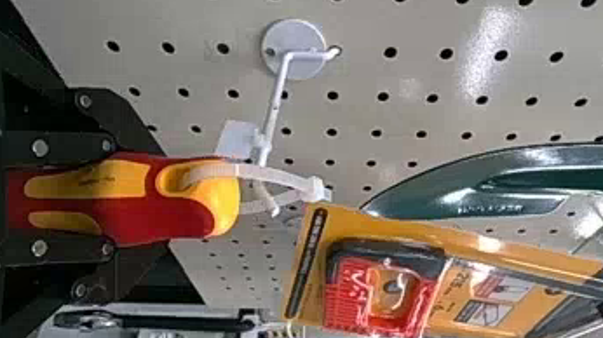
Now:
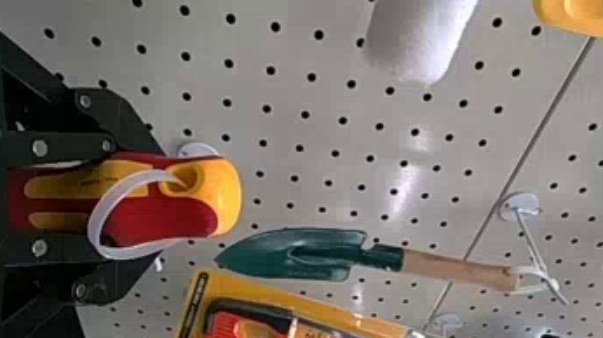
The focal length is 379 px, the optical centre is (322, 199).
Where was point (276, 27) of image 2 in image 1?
out of view
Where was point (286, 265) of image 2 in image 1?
[468, 204]
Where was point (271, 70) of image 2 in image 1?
out of view
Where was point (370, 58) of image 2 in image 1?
out of view
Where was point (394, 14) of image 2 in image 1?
out of view
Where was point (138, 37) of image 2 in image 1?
out of view
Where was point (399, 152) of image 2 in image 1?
out of view
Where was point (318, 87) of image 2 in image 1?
out of view
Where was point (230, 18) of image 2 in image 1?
out of view
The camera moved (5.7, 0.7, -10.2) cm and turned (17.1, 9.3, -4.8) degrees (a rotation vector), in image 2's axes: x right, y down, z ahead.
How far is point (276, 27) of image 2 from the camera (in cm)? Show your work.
Match in image 1: out of view, so can't triangulate
Depth by eye: about 25.0 cm
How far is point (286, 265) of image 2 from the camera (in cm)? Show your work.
Match in image 1: (468, 204)
Lens distortion: small
Without the rotation = (468, 204) rotated by (-17.1, -9.3, 4.8) degrees = (401, 328)
Shift in x = 401 - 286 = 115 px
Pixels from centre = 401 - 322 = 79 px
Depth = (focal length * move right - pixels from centre * move ahead) / shift = (379 * 5.7 - 79 * (-10.2)) / 115 = (2160.3 - (-805.8)) / 115 = 2966.1 / 115 = 25.8 cm
